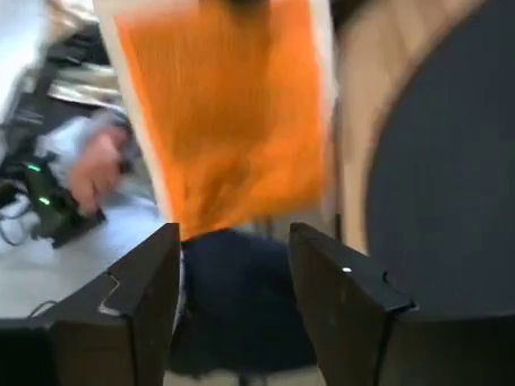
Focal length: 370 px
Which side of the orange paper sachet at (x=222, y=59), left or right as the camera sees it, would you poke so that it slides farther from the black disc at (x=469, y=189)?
Right
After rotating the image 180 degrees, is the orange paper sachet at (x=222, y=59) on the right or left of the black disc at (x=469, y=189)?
Right
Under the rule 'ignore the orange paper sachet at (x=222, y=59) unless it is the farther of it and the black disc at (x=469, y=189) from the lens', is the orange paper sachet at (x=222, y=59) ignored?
Yes
